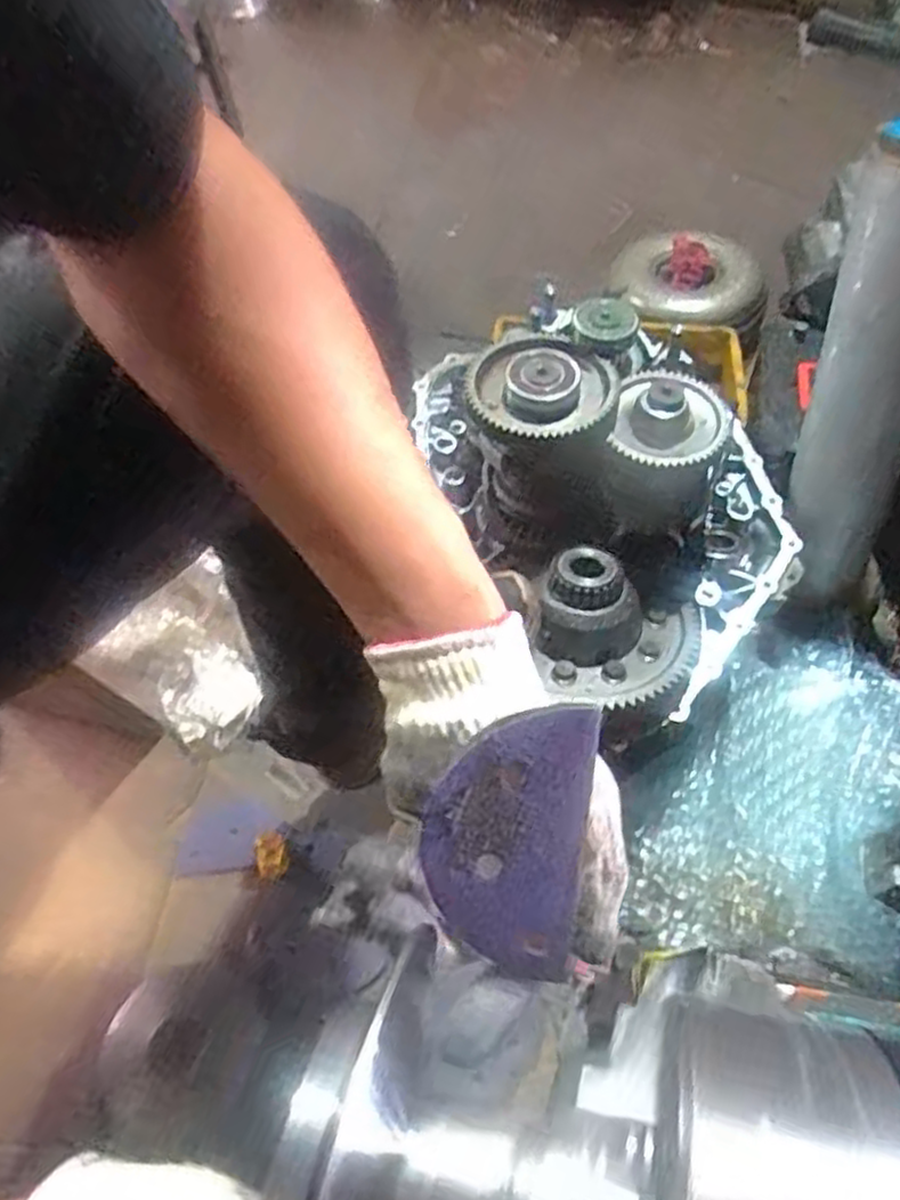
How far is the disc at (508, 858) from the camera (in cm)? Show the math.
Opposite edges: (556, 702), (522, 979)
True span ≈ 10.5 cm
Apparent span = √((556 − 522)² + (979 − 702)²) = 279 px
Focal length ≈ 810 px
Depth = focal length × true span ÷ apparent span = 810 × 10.5 ÷ 279 = 30.5 cm
